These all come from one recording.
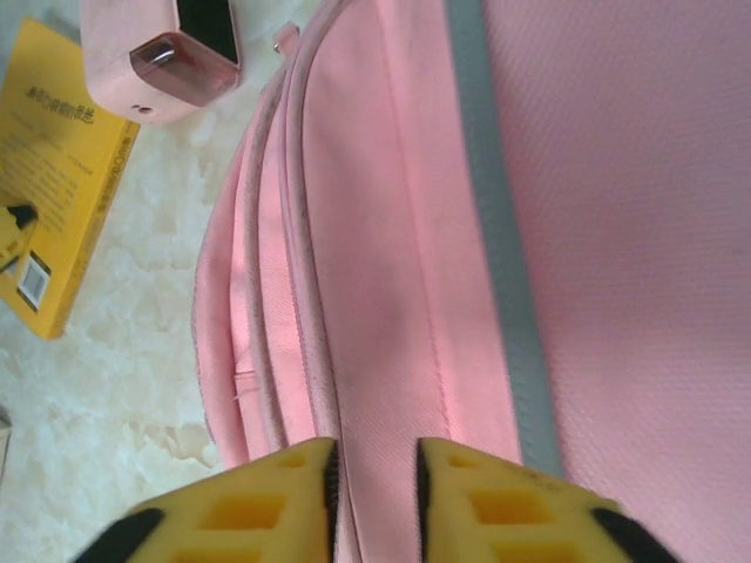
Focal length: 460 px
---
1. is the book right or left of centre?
left
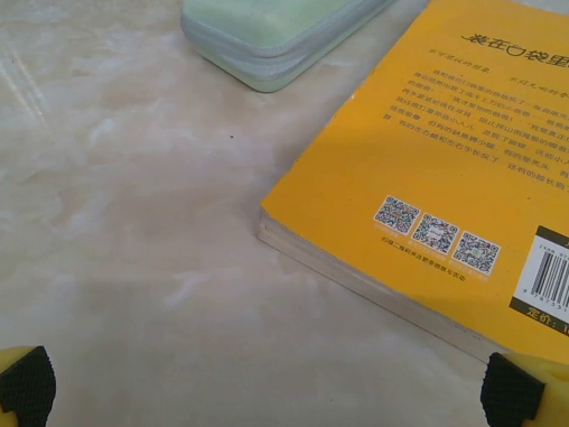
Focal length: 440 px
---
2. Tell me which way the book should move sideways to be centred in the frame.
left
